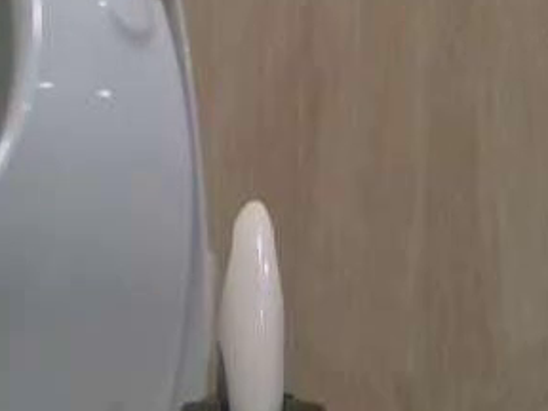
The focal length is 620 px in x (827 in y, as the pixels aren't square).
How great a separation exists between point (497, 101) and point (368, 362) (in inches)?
7.35

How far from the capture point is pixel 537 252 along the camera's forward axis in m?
0.472

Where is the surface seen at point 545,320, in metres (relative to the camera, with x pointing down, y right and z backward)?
(0.063, 0.195, -0.464)

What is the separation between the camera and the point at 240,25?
64.5 cm

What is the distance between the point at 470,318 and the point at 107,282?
1.101 feet

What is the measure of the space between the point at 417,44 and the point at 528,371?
218 millimetres

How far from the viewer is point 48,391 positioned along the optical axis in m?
0.220

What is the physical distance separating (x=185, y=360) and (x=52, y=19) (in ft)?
0.400

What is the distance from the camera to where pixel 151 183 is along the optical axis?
256 mm

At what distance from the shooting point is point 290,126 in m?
0.597

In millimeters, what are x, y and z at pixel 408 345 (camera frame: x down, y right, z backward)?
(85, 107, -510)

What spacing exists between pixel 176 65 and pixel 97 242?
0.081m

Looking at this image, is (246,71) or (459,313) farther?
(246,71)

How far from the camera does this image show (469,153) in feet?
1.663

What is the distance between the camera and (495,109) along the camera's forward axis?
1.641 feet

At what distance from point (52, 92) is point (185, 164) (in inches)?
2.71

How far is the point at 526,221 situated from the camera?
47.8 cm

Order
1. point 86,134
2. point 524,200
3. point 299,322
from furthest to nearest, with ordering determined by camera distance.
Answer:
point 299,322
point 524,200
point 86,134

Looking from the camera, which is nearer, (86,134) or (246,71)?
(86,134)

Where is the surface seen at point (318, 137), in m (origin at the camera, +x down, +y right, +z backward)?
(-0.046, 0.039, -0.579)

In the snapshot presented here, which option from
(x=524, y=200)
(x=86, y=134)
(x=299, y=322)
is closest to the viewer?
(x=86, y=134)

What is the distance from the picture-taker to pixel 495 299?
48.3cm
